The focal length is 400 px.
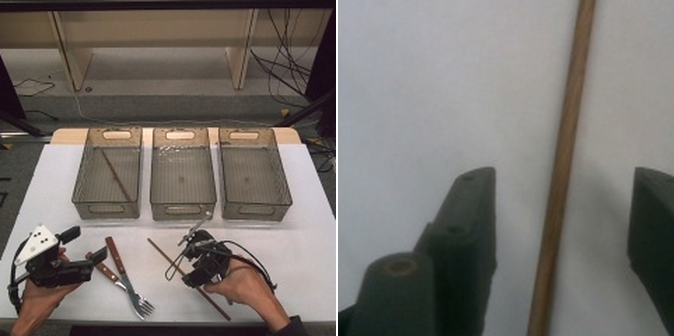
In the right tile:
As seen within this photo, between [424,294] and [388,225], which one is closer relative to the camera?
[424,294]

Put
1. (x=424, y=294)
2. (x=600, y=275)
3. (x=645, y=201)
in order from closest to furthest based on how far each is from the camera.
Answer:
(x=424, y=294) → (x=645, y=201) → (x=600, y=275)

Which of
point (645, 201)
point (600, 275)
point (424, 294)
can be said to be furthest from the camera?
point (600, 275)

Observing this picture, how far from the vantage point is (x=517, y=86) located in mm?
134

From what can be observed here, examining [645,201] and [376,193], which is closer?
[645,201]

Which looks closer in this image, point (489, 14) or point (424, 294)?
point (424, 294)

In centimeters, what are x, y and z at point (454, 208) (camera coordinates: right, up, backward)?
(-1.1, -0.8, -8.3)

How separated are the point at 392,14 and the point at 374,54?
0.02m

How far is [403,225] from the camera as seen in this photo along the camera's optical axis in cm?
14.0

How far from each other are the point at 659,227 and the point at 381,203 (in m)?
0.10

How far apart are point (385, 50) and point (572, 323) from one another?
0.368 ft

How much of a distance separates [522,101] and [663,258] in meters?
0.07

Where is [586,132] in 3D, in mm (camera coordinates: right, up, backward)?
(26, 11, -129)

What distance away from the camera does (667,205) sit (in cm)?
7.9

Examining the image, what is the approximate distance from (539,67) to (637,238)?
2.63 inches

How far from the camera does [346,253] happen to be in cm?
14.4

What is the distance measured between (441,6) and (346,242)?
8.8cm

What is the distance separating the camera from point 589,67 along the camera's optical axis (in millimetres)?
130

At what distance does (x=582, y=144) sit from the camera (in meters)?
0.13

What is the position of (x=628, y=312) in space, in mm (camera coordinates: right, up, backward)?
(39, -46, -125)

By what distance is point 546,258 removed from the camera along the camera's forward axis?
0.426 feet

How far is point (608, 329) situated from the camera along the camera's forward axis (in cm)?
12.6

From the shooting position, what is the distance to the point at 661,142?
125 mm
